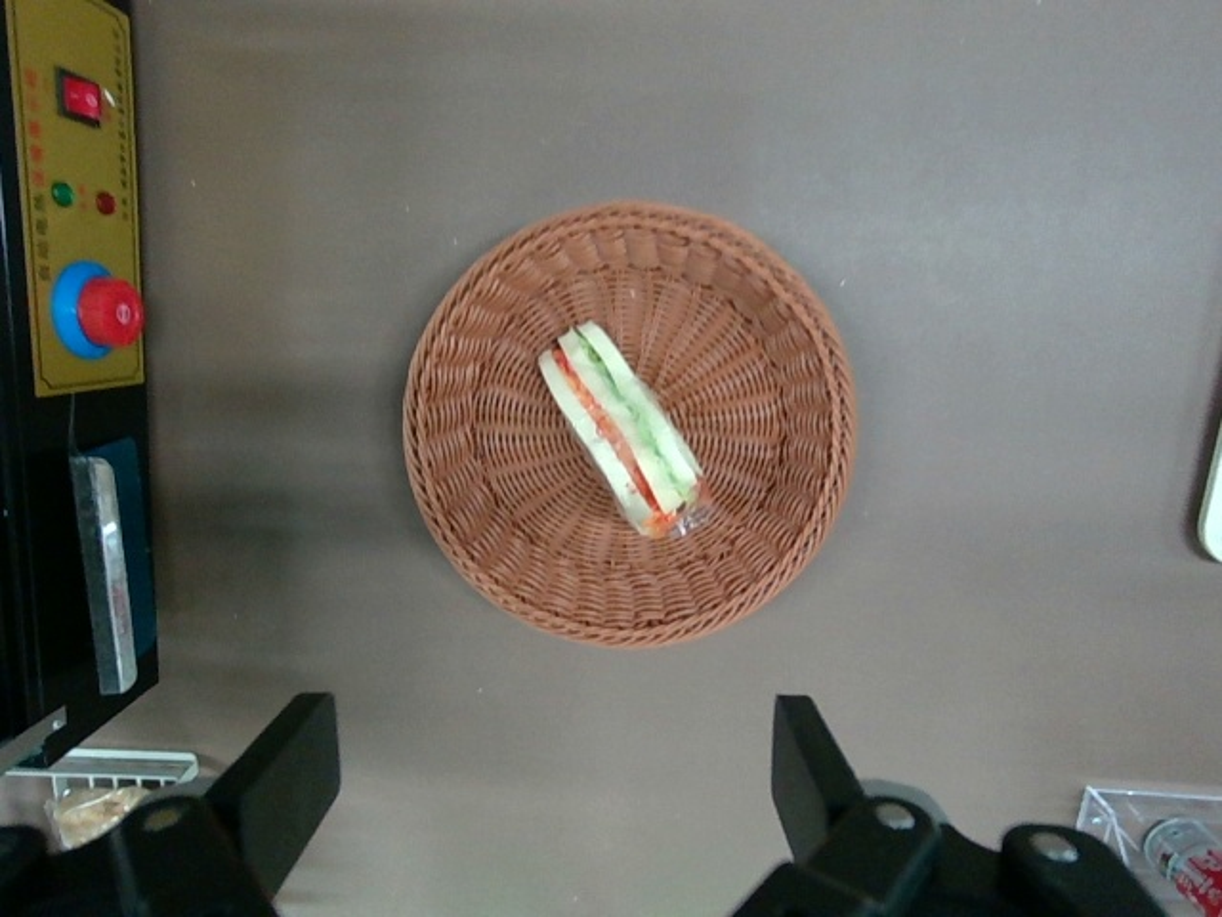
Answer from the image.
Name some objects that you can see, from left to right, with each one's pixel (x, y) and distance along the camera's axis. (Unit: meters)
1. white plastic object: [79, 768]; 0.587 m
2. black yellow control box: [79, 627]; 0.465 m
3. wrapped sandwich: [653, 476]; 0.477 m
4. brown wicker basket: [743, 356]; 0.510 m

